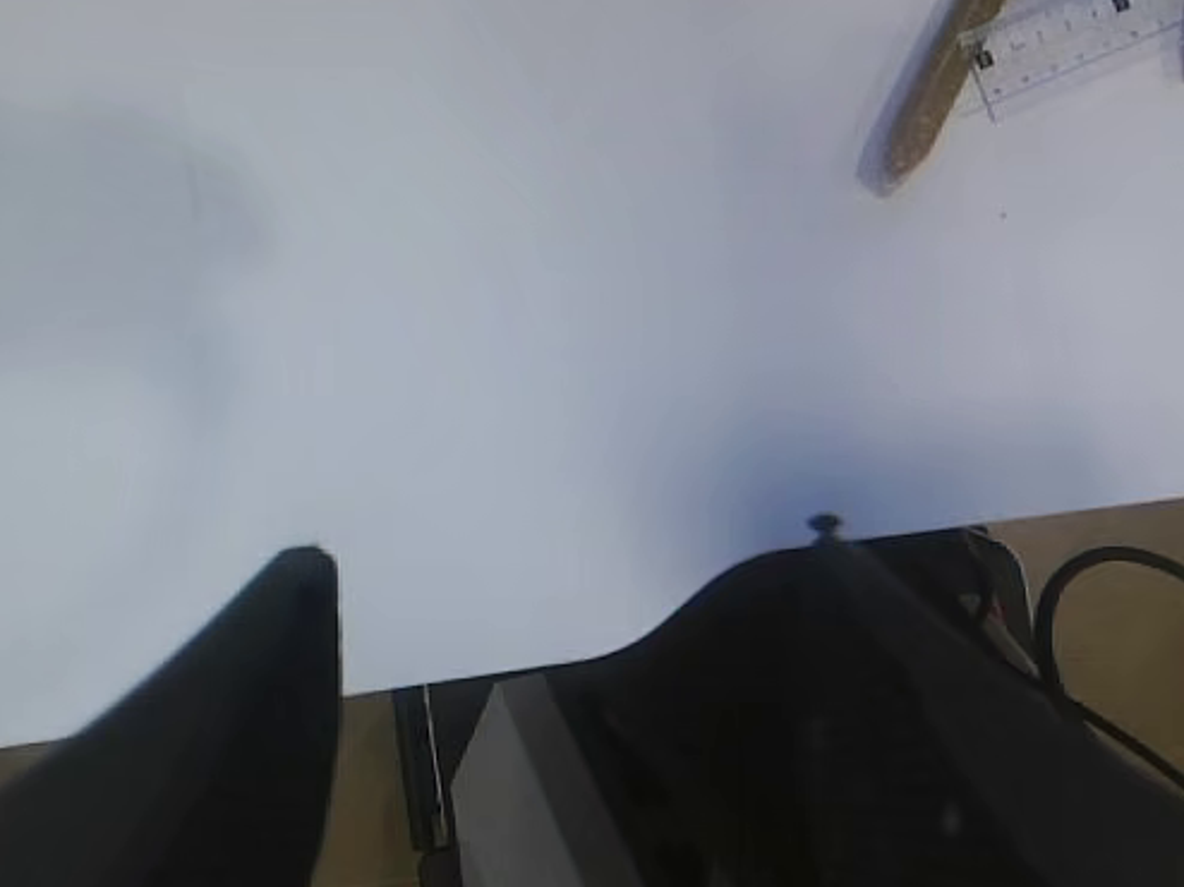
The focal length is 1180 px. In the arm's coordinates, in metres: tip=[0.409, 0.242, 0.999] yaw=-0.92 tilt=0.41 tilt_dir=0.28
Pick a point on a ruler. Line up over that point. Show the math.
Ruler: pixel (1070, 27)
Going straight down, the gripper lands at: (434, 437)
Offset right in the image ≈ 0.203 m
Offset up in the image ≈ 0.132 m
Image right, in the arm's axes = (cos(yaw), sin(yaw)) = (cos(-0.92), sin(-0.92)) = (0.606, -0.796)
Image up, in the arm's axes = (-sin(yaw), cos(yaw)) = (0.796, 0.606)
Move = offset right × image right + offset up × image up = 0.203 × (0.606, -0.796) + 0.132 × (0.796, 0.606) = (0.228, -0.082) m
Target = tip + move = (0.409, 0.242) + (0.228, -0.082) = (0.637, 0.160) m
Distance to move = √(0.228² + (-0.082)²) = 0.242 m
Lined up before the move (within 0.02 m)? 0.242 ≥ 0.02, so no
